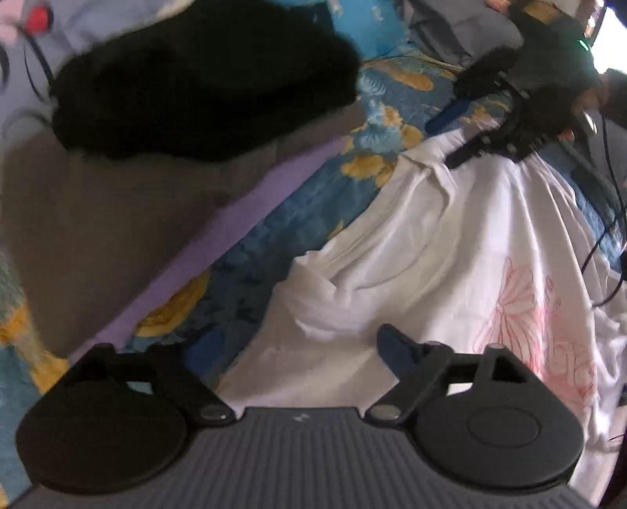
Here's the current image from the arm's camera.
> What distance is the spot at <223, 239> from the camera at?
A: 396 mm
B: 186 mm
B: 186 mm
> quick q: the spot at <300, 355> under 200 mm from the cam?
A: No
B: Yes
B: Yes
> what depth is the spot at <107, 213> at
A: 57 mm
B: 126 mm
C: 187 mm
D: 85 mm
B: 126 mm
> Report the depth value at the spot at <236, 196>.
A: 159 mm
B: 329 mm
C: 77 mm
A: 159 mm
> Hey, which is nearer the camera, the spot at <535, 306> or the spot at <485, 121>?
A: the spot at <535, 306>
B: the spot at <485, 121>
A: the spot at <535, 306>
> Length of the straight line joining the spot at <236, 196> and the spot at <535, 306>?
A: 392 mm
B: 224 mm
B: 224 mm
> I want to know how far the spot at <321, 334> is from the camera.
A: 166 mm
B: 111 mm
A: 166 mm
